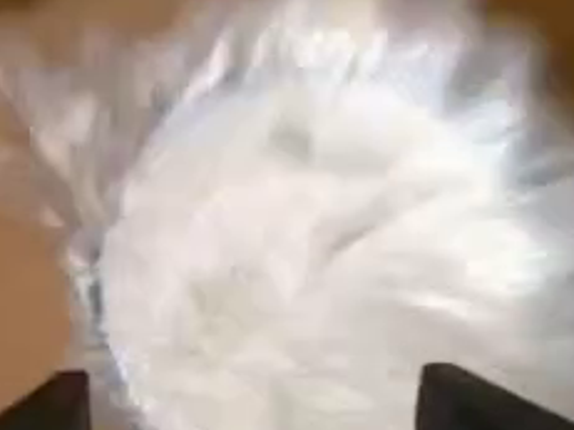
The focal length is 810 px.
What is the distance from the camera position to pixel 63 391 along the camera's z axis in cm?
9.5

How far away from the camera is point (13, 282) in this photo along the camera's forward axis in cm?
23.7

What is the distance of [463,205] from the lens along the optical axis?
161 mm

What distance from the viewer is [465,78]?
16.2cm
